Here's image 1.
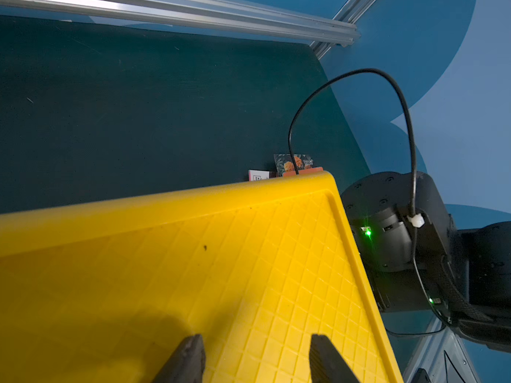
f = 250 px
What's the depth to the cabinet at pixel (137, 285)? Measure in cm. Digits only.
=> 9.2
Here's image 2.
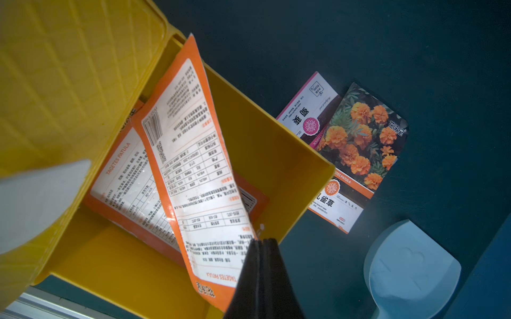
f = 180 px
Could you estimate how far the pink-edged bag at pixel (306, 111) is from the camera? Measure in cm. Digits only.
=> 25.6
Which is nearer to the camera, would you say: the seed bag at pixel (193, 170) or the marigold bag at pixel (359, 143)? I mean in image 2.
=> seed bag
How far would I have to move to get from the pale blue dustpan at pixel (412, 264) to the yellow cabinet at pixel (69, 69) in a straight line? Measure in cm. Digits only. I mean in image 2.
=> 44.5
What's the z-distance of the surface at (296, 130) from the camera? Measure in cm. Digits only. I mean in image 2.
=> 25.9
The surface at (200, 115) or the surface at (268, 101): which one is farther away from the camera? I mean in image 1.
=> surface at (268, 101)
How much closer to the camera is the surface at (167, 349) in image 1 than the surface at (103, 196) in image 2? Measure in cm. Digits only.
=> 8.4
